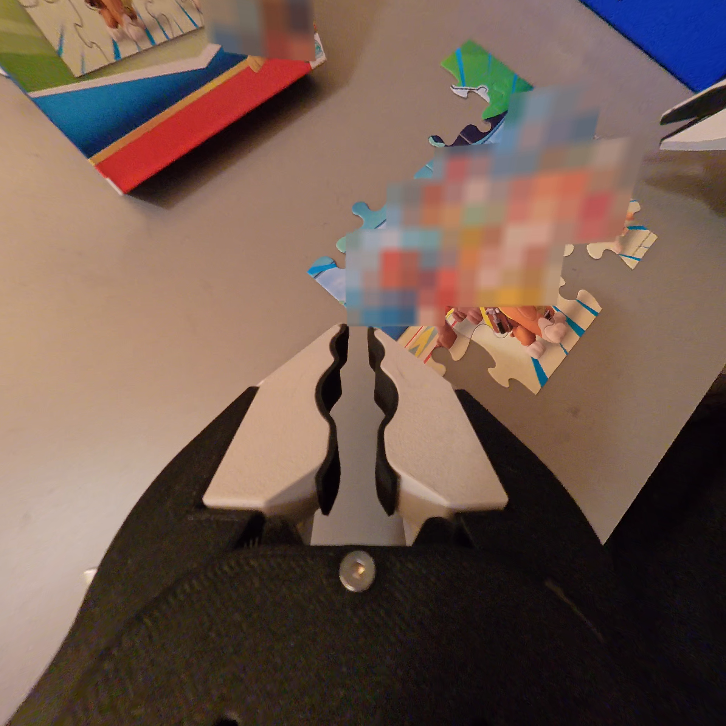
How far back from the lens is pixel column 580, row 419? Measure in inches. The camera sees pixel column 580, row 419 at a depth of 8.2 in.
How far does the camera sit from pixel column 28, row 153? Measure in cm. Looking through the camera, pixel column 28, row 153 is about 22.0 cm away.
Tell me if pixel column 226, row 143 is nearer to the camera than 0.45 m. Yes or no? yes
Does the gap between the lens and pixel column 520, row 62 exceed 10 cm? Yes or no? yes
